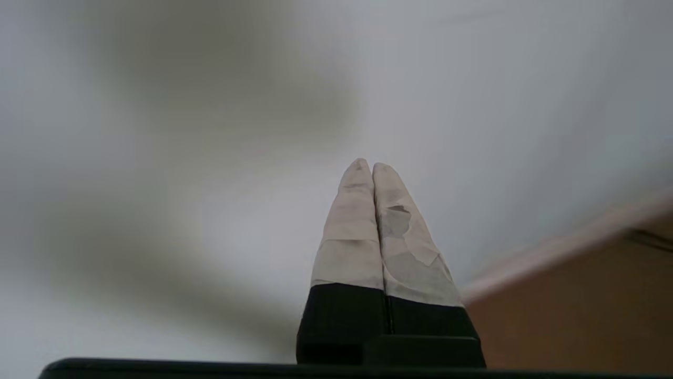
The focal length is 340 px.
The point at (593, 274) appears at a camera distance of 1.022 meters.
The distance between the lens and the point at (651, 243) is 1.059 meters.
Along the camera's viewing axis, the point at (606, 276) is 1.015 meters out.
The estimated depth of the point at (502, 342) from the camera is 0.915 meters.
